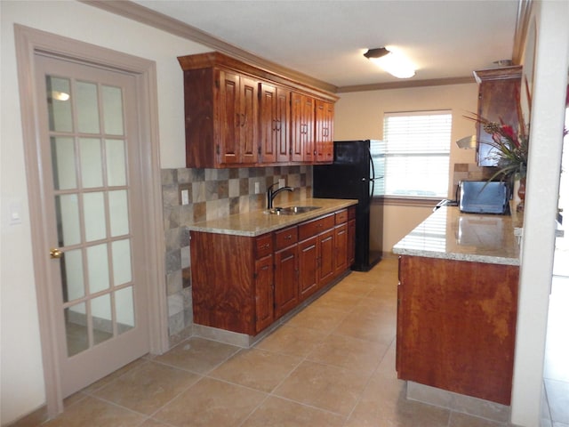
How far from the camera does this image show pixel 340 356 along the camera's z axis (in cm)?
307

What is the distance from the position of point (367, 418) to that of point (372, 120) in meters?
4.25

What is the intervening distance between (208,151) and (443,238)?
179 centimetres

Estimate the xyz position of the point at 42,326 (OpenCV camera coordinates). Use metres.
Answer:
(-1.34, 0.63, 2.27)

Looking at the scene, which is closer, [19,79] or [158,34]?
[19,79]

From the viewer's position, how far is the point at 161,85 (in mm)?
2994

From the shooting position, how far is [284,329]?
3.54m

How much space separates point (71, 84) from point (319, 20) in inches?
68.1

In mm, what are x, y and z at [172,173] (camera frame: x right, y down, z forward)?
(-843, -299, 3096)

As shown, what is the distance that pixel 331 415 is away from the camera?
236 centimetres

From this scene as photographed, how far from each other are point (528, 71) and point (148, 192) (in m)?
2.96

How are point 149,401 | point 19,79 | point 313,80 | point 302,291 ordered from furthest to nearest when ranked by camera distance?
point 313,80 > point 302,291 > point 149,401 > point 19,79

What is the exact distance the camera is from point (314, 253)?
4.09m

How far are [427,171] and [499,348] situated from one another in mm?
3641

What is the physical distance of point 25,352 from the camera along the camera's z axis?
2201 millimetres

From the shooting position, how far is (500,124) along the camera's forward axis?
340cm

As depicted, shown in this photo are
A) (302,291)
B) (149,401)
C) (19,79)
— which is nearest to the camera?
(19,79)

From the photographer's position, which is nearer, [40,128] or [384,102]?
[40,128]

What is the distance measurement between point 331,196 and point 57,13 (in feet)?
12.1

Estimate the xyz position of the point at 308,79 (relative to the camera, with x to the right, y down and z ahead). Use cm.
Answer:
(30, -166, 509)

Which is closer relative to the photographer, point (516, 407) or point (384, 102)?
point (516, 407)

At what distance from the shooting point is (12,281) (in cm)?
212

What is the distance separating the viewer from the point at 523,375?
2.12m
